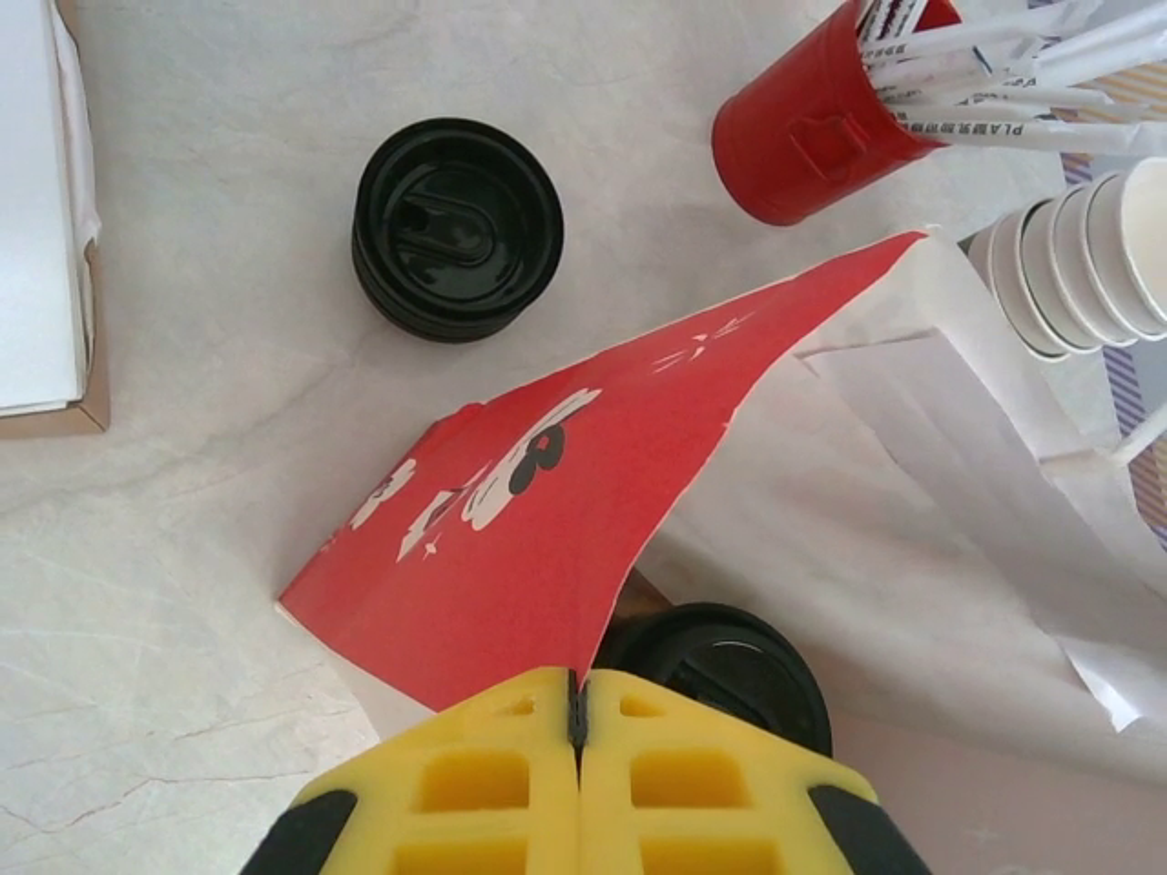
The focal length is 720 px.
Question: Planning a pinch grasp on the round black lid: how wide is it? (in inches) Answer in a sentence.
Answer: That'd be about 3.6 inches.

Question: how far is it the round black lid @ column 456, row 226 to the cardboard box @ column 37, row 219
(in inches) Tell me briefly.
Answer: 6.1 inches or so.

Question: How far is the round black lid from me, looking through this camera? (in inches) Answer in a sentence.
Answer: The round black lid sits about 12.7 inches away.

